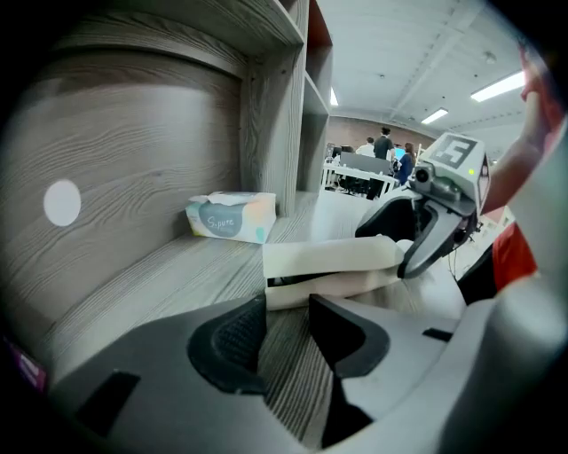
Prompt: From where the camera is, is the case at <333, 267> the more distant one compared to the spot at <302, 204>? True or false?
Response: false

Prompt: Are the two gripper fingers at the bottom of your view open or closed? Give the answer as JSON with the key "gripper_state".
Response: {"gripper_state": "open"}

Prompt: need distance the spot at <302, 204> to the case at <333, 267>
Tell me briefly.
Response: Estimated: 10 inches.

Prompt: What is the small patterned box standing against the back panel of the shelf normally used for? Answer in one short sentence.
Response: It is normally used for holding and dispensing tissues.

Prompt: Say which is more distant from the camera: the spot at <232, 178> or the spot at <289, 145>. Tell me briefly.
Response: The spot at <232, 178> is farther.

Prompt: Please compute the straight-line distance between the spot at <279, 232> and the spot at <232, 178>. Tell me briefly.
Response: About 6 inches apart.

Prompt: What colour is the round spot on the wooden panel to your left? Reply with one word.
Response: White

